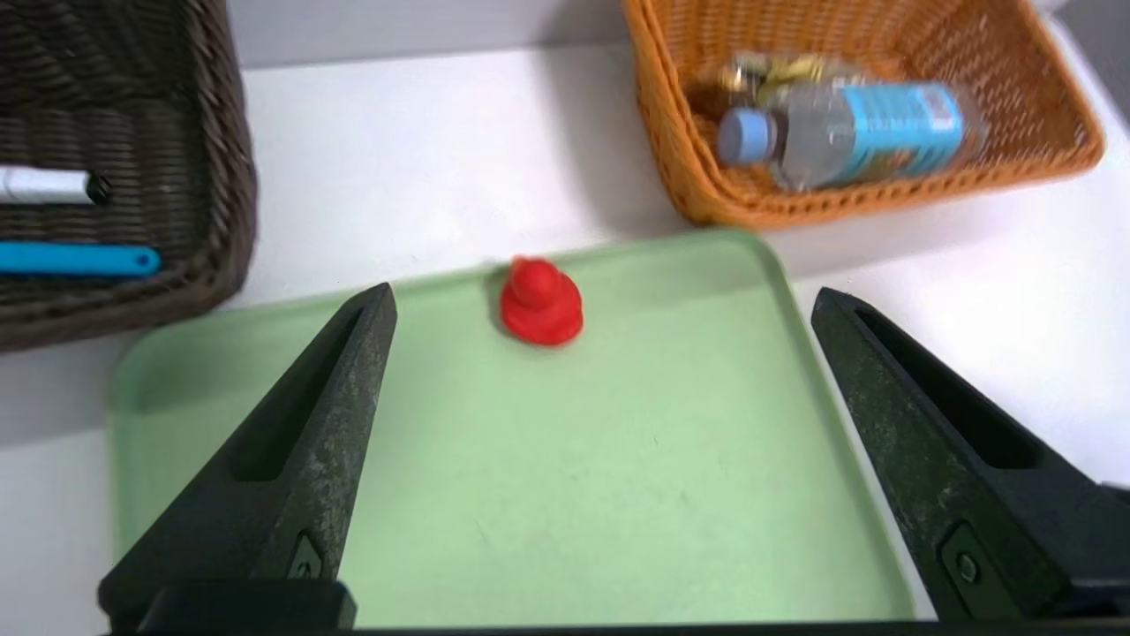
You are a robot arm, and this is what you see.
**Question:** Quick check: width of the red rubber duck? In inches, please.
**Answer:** Approx. 1.8 inches.

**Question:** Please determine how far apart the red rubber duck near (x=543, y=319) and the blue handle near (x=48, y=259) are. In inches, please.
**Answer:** Approx. 9.5 inches.

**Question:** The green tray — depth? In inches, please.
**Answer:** Approx. 12.4 inches.

